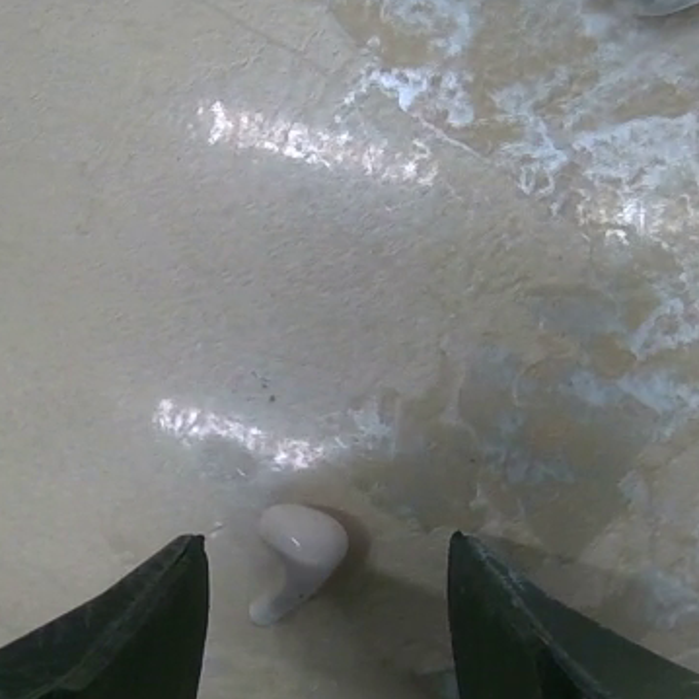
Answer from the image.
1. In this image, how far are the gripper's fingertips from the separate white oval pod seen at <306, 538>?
Looks like 1.4 cm.
